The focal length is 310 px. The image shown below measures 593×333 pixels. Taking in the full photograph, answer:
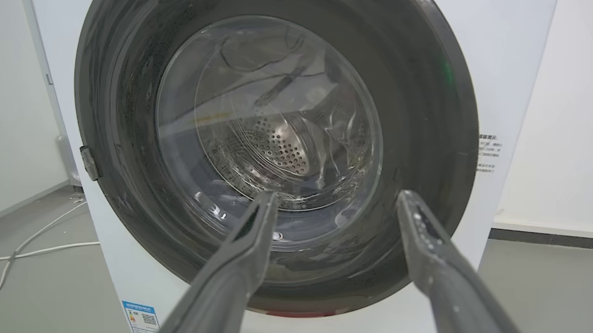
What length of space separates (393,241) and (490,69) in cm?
21.4

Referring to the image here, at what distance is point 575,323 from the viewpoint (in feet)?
1.944

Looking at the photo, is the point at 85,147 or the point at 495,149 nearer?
the point at 495,149

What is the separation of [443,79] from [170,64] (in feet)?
1.030

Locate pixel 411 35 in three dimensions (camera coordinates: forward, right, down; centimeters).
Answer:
(27.7, 10.4, -12.0)

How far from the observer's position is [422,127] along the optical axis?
1.011 ft

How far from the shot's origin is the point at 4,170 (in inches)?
41.79

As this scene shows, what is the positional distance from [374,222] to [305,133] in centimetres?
15.3

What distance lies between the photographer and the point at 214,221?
0.469 metres

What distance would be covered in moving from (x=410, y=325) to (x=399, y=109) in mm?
352

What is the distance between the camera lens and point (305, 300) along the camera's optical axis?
0.420 meters

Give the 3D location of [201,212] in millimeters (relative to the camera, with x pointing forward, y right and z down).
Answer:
(469, -139, 68)

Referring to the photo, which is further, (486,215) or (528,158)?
(528,158)

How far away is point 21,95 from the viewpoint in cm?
104.8

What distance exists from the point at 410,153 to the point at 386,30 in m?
0.126

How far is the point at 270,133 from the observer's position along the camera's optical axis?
445mm

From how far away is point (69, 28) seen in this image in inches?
16.17

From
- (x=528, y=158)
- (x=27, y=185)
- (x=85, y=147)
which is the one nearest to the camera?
(x=85, y=147)

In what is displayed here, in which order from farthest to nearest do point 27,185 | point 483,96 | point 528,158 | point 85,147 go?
point 27,185 > point 528,158 > point 85,147 > point 483,96

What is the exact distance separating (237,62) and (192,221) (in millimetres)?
233

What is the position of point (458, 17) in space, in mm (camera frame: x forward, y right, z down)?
(283, 153, -142)

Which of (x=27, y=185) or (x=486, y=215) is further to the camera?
(x=27, y=185)

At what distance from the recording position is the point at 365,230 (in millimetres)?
385
